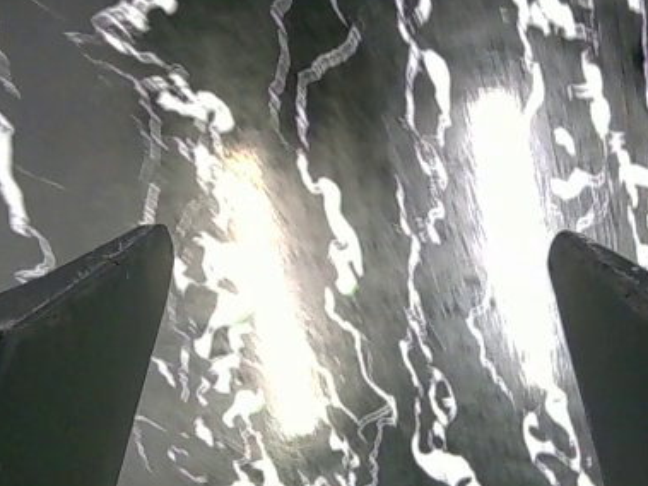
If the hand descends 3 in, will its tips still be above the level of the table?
yes
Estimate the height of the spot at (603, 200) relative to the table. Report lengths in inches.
around 0.0 in
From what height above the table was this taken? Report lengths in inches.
around 11.7 in
